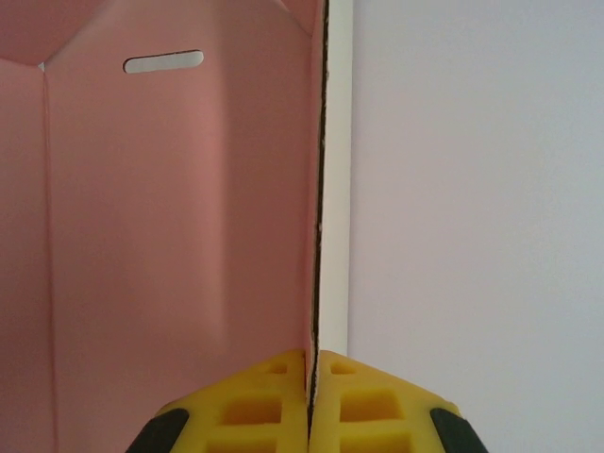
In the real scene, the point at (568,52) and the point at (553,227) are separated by 0.189m, point to point.
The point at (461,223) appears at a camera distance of 0.462m.
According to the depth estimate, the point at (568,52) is 0.386m from the camera.
